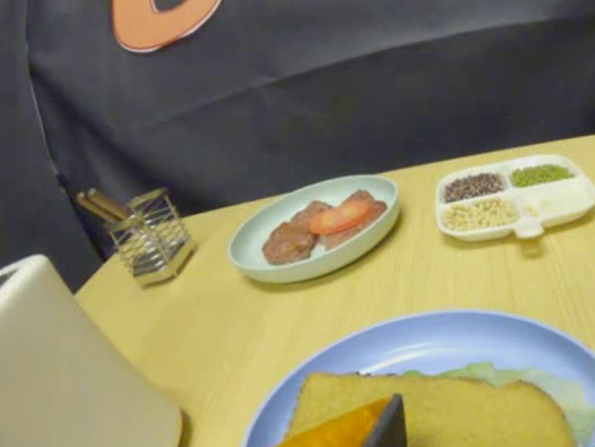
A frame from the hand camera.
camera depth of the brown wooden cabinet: can't see any brown wooden cabinet
the white divided tray range from camera: 33.6 cm
depth at the pale green oval dish: 51.3 cm
the surface at x=494, y=139 distance from lens: 65.0 cm
